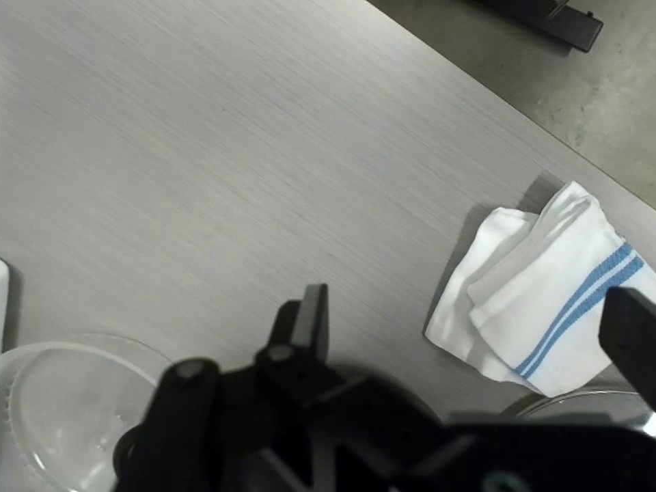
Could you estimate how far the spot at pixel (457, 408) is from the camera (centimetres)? 48.9
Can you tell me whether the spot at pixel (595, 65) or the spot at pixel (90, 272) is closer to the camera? spot at pixel (90, 272)
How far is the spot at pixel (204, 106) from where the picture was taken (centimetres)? 46.3
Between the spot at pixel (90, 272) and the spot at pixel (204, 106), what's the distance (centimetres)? 20.8
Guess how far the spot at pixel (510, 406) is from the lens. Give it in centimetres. 47.7
